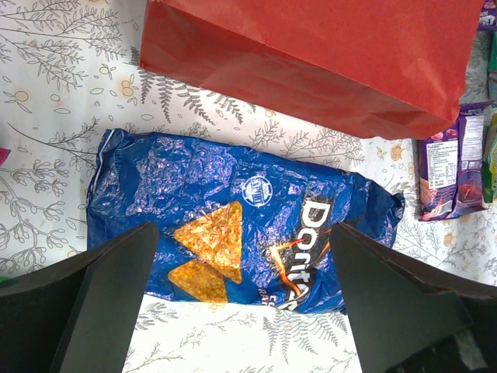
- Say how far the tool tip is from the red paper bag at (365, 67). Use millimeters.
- 146 mm.
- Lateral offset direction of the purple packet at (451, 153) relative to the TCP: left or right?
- Right.
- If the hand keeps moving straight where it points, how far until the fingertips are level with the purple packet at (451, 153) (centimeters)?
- 21.4 cm.
